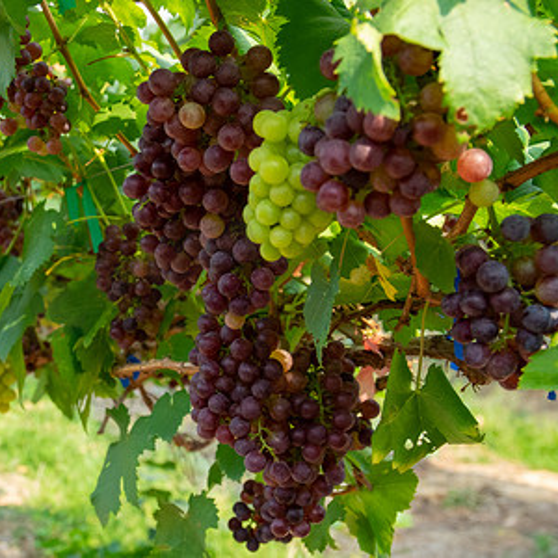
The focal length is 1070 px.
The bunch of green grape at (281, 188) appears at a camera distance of 66.6 centimeters.
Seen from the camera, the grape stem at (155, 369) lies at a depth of 97.9 centimeters.
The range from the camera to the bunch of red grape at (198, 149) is 72.9 centimeters.
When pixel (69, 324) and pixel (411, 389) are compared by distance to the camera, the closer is pixel (411, 389).
